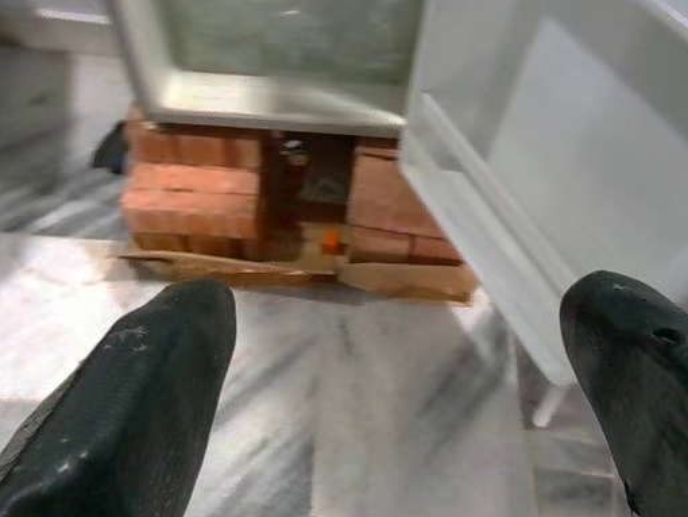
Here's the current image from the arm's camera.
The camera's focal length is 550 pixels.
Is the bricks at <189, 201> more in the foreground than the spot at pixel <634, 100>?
No
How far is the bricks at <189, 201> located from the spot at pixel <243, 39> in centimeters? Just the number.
25.5
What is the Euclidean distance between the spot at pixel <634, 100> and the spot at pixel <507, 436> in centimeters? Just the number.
55.5
